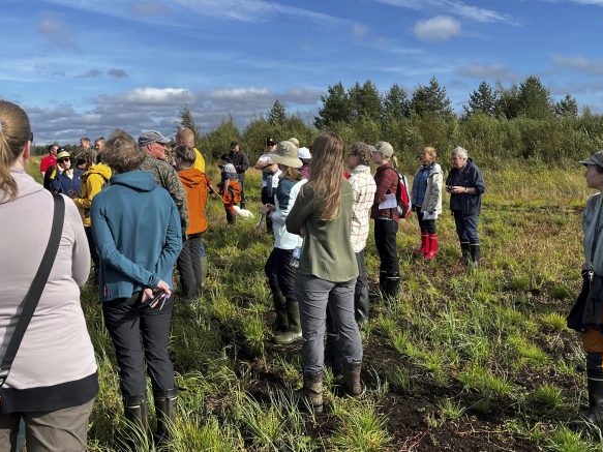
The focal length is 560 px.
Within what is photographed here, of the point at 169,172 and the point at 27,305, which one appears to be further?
the point at 169,172

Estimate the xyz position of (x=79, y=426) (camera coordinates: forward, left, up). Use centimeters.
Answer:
(217, 87, -78)

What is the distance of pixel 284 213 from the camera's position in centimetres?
468

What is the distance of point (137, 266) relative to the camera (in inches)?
126

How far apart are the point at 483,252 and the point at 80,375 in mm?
7482

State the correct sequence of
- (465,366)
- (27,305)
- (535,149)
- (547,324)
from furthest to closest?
1. (535,149)
2. (547,324)
3. (465,366)
4. (27,305)

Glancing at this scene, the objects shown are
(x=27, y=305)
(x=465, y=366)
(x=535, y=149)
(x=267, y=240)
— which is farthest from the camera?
(x=535, y=149)

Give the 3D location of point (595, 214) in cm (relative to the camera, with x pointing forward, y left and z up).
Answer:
(360, -190, 7)

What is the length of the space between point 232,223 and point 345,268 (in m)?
7.77

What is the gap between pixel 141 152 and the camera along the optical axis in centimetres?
341

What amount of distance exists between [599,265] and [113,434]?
3.19m

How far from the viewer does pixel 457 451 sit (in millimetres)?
3399

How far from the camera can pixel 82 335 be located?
86.0 inches

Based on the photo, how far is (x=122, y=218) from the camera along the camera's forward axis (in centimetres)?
325

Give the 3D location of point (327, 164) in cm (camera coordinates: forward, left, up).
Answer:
(360, -17, 40)

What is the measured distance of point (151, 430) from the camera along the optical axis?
3490 mm

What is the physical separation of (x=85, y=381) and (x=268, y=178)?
8.31 meters

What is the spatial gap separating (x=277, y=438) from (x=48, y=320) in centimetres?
182

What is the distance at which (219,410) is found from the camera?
3.93 m

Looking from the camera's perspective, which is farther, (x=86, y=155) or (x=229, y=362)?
(x=86, y=155)

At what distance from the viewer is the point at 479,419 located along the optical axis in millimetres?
3744

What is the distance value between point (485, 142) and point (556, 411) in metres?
22.8

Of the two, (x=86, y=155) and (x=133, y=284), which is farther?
(x=86, y=155)
